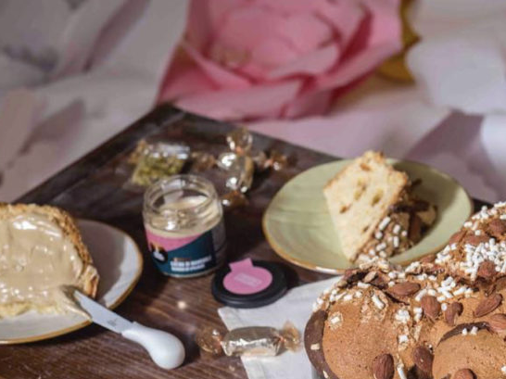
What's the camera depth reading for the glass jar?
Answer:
1143 millimeters
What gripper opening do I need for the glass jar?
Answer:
58 millimeters
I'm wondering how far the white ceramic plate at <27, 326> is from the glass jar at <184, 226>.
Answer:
133 millimeters
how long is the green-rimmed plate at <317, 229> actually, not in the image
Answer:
159 millimeters
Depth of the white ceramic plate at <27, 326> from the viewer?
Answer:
1108 millimeters
